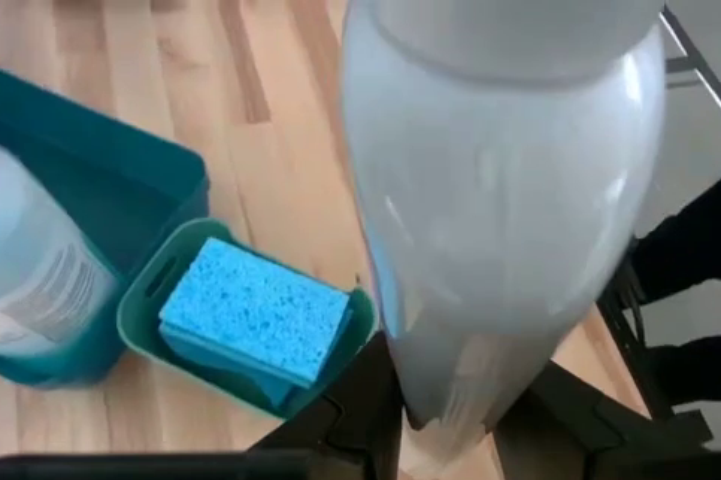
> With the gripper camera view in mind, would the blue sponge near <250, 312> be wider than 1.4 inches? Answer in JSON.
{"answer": true}
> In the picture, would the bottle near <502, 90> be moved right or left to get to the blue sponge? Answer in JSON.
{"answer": "left"}
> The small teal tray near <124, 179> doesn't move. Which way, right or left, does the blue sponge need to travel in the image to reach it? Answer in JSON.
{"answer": "left"}
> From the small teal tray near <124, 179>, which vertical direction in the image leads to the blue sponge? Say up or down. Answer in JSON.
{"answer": "down"}
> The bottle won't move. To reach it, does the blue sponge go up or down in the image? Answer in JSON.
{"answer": "up"}
